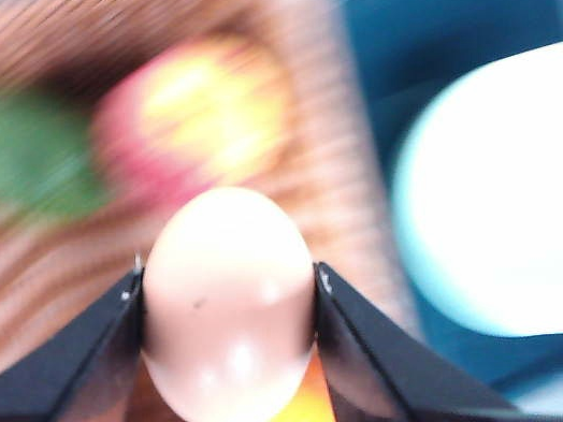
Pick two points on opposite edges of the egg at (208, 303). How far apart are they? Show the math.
Physical span: about 3.9 cm
Edge pixels: (144, 303), (312, 305)
Span in pixels = sqrt((312 - 144)^2 + (305 - 303)^2) = 168 px
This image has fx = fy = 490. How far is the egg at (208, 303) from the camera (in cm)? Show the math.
Depth = focal length * physical span / span in pixels = 490 * 3.9 / 168 = 11.4 cm
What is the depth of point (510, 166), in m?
0.291
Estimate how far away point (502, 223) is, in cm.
28.9
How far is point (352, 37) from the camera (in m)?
0.294
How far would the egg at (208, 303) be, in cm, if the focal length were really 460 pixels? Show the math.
Depth = focal length * physical span / span in pixels = 460 * 3.9 / 168 = 10.7 cm
